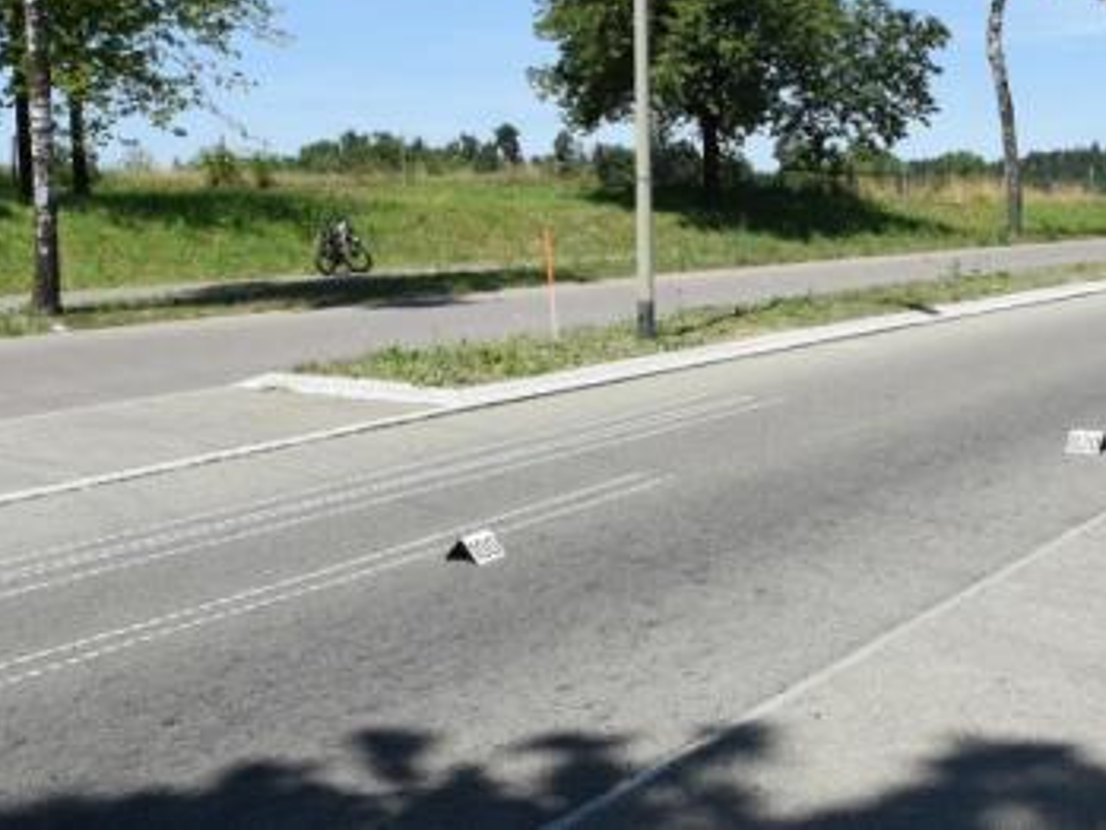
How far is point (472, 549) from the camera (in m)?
7.465
